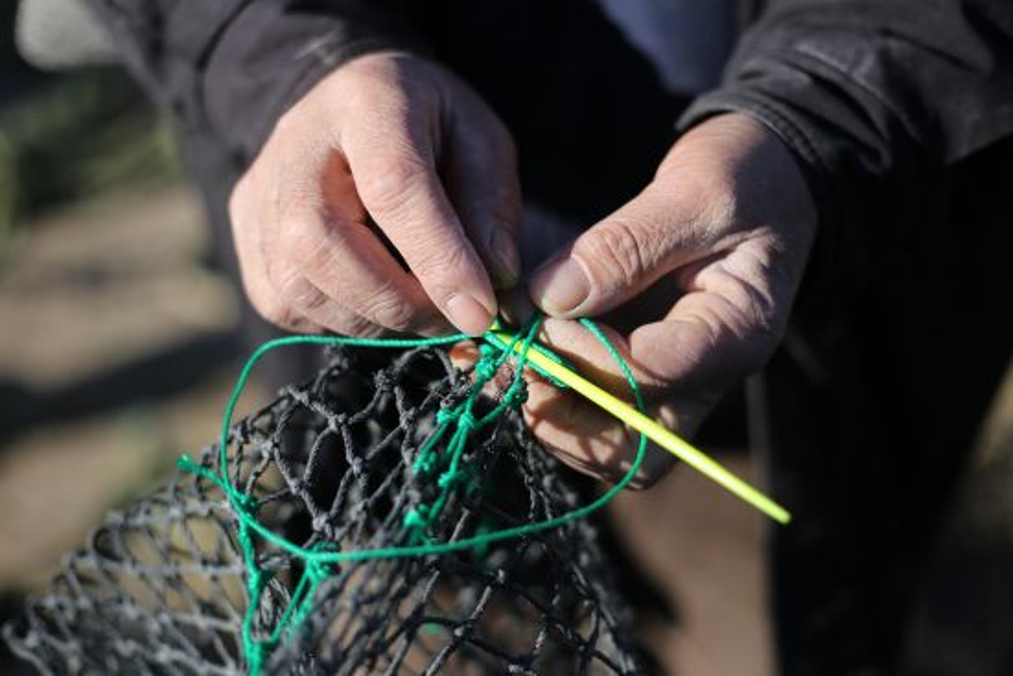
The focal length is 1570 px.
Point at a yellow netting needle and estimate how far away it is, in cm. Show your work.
Position in the image: (654, 433)
Opposite edges: (496, 334), (791, 518)
Size in pixels = sqrt((791 - 496)^2 + (518 - 334)^2) = 348 px
True size: about 12.5 cm
Depth = focal length * true size / size in pixels = 1570 * 12.5 / 348 = 56.4 cm
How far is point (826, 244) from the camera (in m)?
0.64
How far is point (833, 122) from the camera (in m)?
0.64
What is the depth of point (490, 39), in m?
0.76
